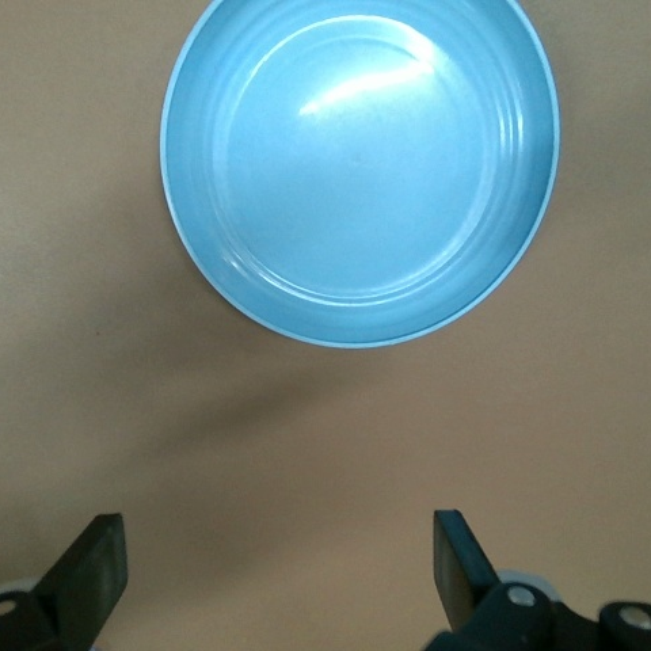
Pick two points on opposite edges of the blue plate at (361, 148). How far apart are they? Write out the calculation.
Physical size: about 19.6 cm
Opposite edges: (163, 173), (554, 173)
Size in pixels = 554 - 163 = 391 px
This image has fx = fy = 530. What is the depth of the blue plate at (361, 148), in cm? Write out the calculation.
Depth = focal length * physical size / size in pixels = 530 * 19.6 / 391 = 26.6 cm
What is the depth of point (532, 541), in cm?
38.1
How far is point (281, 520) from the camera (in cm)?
37.0
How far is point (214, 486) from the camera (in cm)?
35.9
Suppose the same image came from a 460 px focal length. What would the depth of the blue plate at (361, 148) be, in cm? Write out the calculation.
Depth = focal length * physical size / size in pixels = 460 * 19.6 / 391 = 23.1 cm
